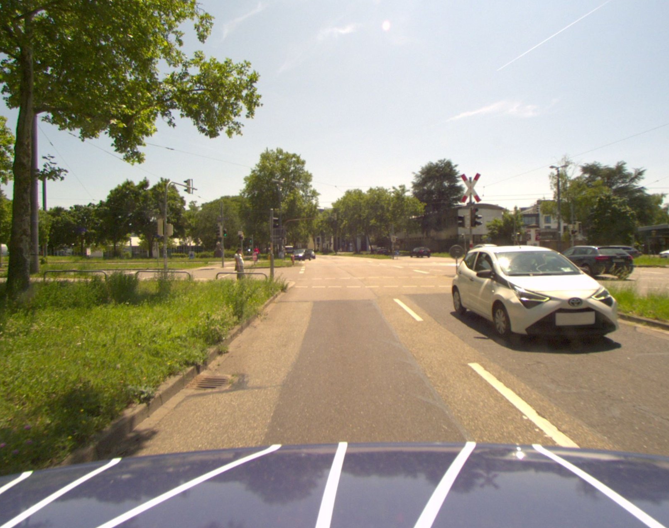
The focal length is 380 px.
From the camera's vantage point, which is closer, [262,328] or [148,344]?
[148,344]

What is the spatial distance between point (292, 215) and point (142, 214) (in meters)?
21.3

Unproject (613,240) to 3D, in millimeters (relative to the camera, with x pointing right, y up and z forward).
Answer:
(37869, 3220, 50021)

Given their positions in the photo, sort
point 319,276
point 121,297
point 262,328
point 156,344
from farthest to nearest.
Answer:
point 319,276
point 121,297
point 262,328
point 156,344

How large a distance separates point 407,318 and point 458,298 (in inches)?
46.0

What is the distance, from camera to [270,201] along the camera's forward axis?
6015cm

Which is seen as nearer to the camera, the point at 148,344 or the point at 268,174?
the point at 148,344

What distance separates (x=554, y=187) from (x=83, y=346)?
58898mm

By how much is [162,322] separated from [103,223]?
60594 millimetres

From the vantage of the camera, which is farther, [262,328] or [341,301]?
[341,301]

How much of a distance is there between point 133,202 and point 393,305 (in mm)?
54525

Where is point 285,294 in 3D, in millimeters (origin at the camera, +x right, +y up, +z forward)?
(-1665, -1052, 13094)

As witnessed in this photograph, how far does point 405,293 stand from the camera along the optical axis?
12.1 meters

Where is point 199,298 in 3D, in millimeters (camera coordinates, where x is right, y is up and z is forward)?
(-3679, -931, 10457)

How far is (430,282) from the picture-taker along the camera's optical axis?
15.0 m

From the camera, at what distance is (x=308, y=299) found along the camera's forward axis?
12.1 m

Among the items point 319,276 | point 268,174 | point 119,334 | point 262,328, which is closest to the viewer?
point 119,334

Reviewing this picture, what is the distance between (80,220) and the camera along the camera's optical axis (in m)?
67.4

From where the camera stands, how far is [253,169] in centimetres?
6411

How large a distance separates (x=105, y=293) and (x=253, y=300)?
13.8ft

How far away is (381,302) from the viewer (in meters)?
10.7

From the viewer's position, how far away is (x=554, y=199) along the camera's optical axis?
49.9 m

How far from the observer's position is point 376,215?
77097mm
